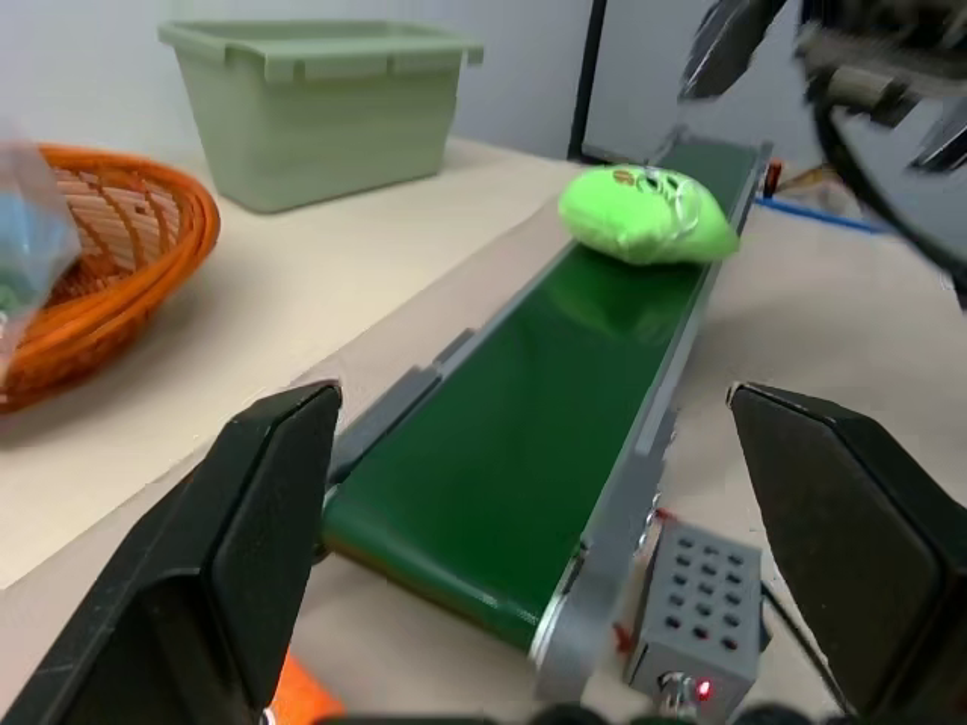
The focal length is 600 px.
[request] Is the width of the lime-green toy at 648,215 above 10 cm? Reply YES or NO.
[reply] NO.
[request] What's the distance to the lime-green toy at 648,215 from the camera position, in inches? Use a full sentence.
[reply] The estimated depth of the lime-green toy at 648,215 from the camera is 12.5 in.
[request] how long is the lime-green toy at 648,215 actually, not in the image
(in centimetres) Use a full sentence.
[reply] In real life, the lime-green toy at 648,215 is about 9.3 cm long.
